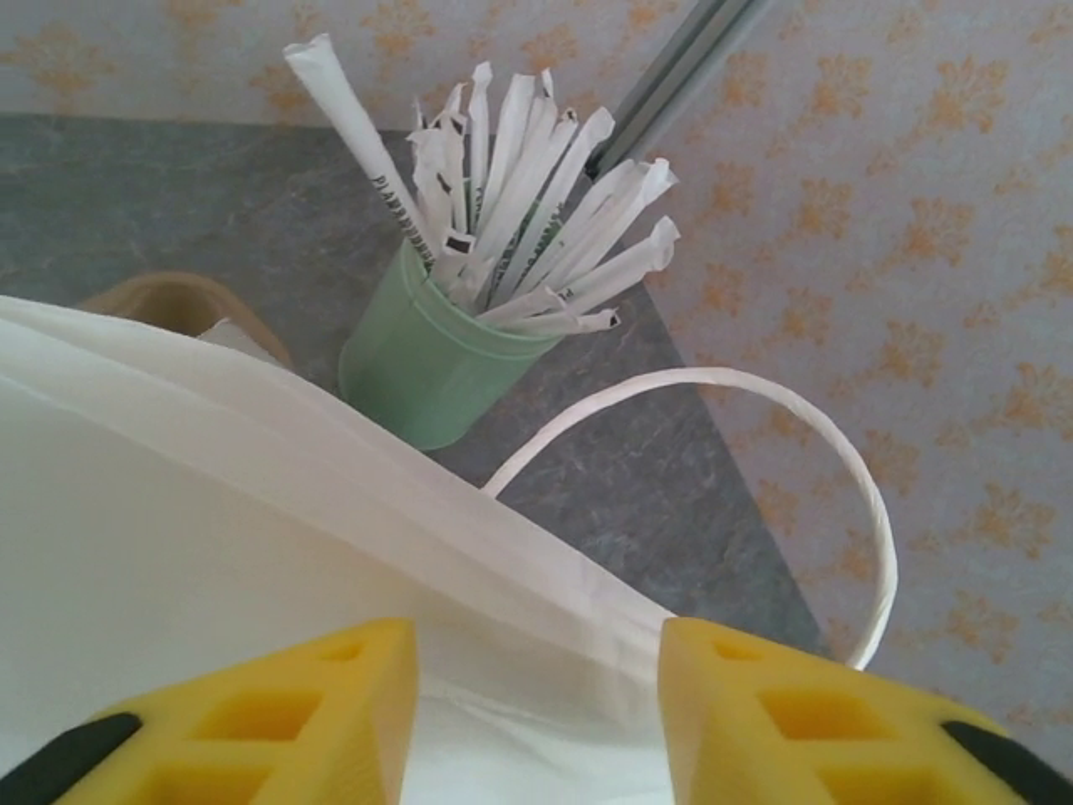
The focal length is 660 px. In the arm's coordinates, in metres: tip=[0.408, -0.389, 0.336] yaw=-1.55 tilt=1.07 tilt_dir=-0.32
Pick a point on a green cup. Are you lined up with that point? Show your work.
Green cup: pixel (423, 368)
Where the gripper would land, going straight down: (224, 741)
Offset right in the image: about 0.053 m
Offset up in the image: about 0.184 m
Image right, in the arm's axes = (cos(yaw), sin(yaw)) = (cos(-1.55), sin(-1.55)) = (0.021, -1.000)
Image up, in the arm's axes = (-sin(yaw), cos(yaw)) = (1.000, 0.021)
Move = offset right * image right + offset up * image up = 0.053 * (0.021, -1.000) + 0.184 * (1.000, 0.021) = (0.185, -0.049) m
New position = tip + move = (0.408, -0.389) + (0.185, -0.049) = (0.593, -0.438) m
Length of the move = sqrt(0.185^2 + (-0.049)^2) = 0.191 m
Lined up (within 0.02 m)? 0.191 >= 0.02, so no
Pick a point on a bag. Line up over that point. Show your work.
Bag: pixel (207, 515)
Where the gripper would land, going straight down: (224, 741)
Offset right in the image: about -0.043 m
Offset up in the image: about 0.034 m
Image right, in the arm's axes = (cos(yaw), sin(yaw)) = (cos(-1.55), sin(-1.55)) = (0.021, -1.000)
Image up, in the arm's axes = (-sin(yaw), cos(yaw)) = (1.000, 0.021)
Move = offset right * image right + offset up * image up = -0.043 * (0.021, -1.000) + 0.034 * (1.000, 0.021) = (0.033, 0.044) m
New position = tip + move = (0.408, -0.389) + (0.033, 0.044) = (0.441, -0.345) m
Length of the move = sqrt(0.033^2 + 0.044^2) = 0.055 m
Lined up before the move (within 0.02 m)? 0.055 >= 0.02, so no
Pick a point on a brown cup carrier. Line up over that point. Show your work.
Brown cup carrier: pixel (185, 302)
Where the gripper would land, going straight down: (224, 741)
Offset right in the image: about -0.072 m
Offset up in the image: about 0.204 m
Image right, in the arm's axes = (cos(yaw), sin(yaw)) = (cos(-1.55), sin(-1.55)) = (0.021, -1.000)
Image up, in the arm's axes = (-sin(yaw), cos(yaw)) = (1.000, 0.021)
Move = offset right * image right + offset up * image up = -0.072 * (0.021, -1.000) + 0.204 * (1.000, 0.021) = (0.202, 0.076) m
New position = tip + move = (0.408, -0.389) + (0.202, 0.076) = (0.610, -0.313) m
Length of the move = sqrt(0.202^2 + 0.076^2) = 0.216 m
Lined up before the move (within 0.02 m)? 0.216 >= 0.02, so no
